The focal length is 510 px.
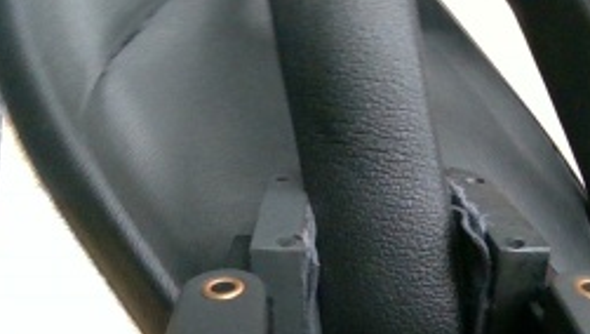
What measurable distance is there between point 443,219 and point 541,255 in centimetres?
1.7

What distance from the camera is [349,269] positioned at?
0.277ft

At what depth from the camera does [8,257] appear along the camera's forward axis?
0.373 ft

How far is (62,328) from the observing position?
4.34 inches

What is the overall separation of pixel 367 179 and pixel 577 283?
0.116ft

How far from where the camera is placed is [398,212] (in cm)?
8.4

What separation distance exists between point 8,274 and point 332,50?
84mm

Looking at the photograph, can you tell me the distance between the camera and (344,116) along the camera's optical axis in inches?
3.44

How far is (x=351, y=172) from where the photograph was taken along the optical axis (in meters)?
0.09

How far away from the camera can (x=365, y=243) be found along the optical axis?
8.4 cm

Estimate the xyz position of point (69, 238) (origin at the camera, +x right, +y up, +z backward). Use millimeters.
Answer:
(-51, -16, -118)

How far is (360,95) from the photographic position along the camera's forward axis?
0.09 meters

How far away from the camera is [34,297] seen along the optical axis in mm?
112

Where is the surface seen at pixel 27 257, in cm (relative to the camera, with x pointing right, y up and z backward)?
(-5.9, -2.0, -11.5)

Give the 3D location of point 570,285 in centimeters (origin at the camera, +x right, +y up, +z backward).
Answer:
(3.9, -1.7, -6.9)
